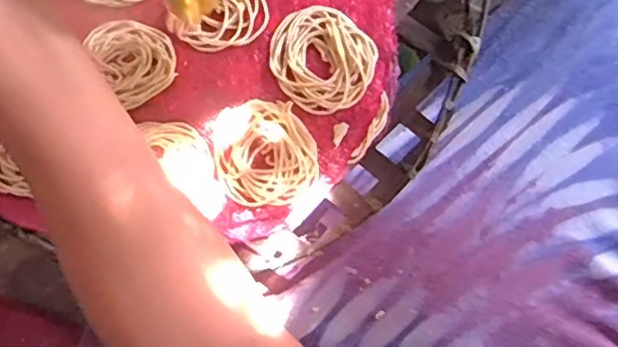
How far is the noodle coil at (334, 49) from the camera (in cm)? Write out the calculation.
Edges: (268, 59), (378, 59)
Real size ≈ 7.8 cm
Size in the image = 378 - 268 = 110 px
Focal length ≈ 610 px
Depth = focal length × real size / size in the image = 610 × 7.8 / 110 = 43.3 cm
